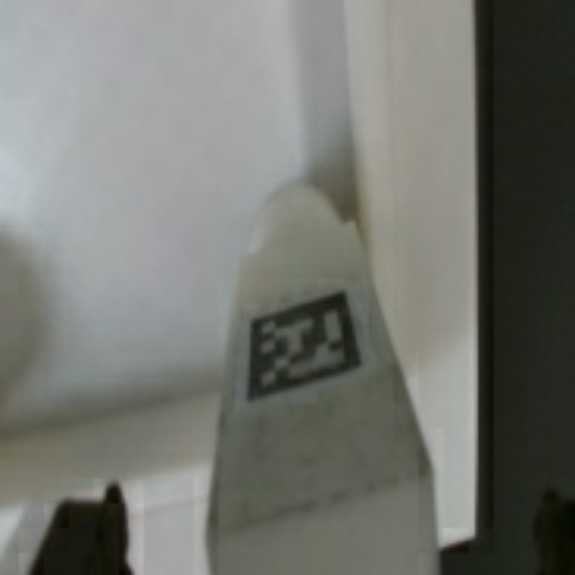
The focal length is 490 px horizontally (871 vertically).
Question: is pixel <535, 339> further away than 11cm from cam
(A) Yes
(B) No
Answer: A

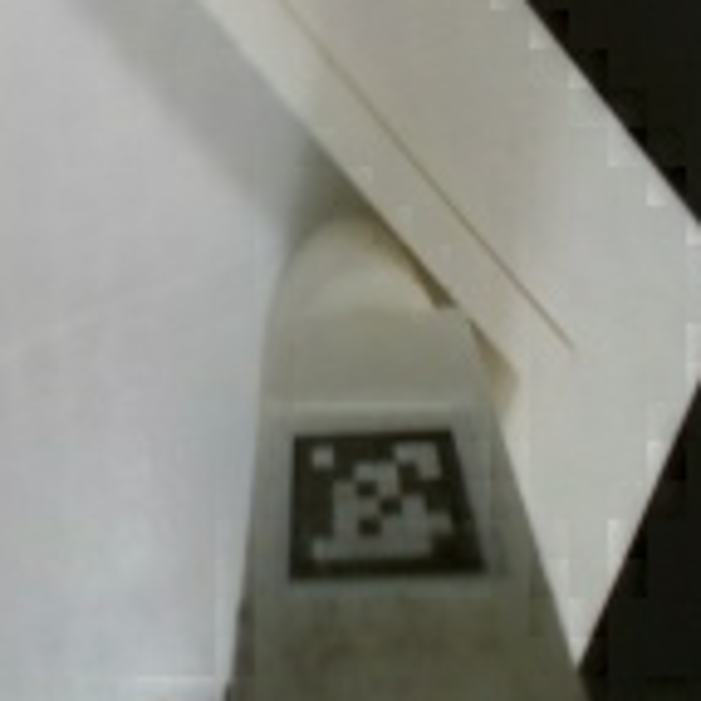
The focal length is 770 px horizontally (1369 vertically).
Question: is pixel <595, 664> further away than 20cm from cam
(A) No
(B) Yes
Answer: A

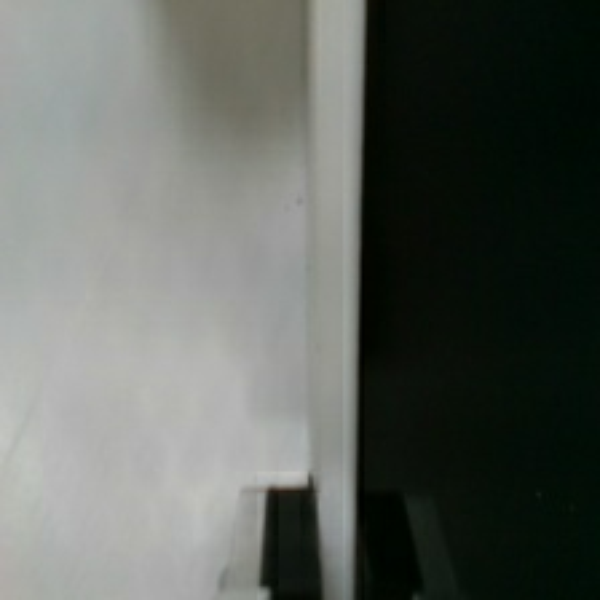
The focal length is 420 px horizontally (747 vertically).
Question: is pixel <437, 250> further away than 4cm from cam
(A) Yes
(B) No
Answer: A

